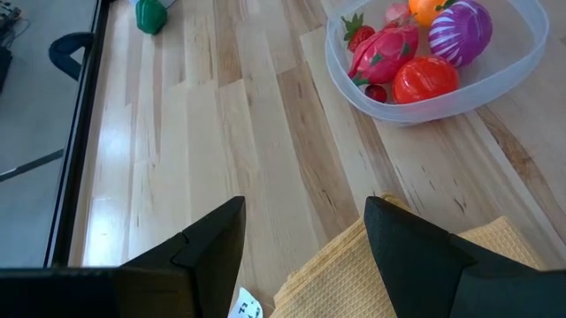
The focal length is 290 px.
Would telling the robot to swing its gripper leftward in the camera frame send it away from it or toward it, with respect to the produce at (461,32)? Away from it.
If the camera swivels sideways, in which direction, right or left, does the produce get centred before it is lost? Right.
